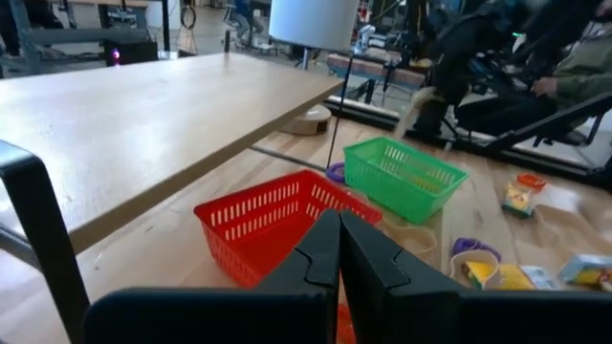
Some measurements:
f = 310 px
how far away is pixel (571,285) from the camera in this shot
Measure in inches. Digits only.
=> 13.4
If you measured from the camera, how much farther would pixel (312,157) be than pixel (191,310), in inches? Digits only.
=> 19.7
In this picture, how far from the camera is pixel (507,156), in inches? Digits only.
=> 25.5
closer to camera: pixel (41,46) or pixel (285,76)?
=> pixel (285,76)
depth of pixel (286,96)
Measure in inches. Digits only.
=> 12.3
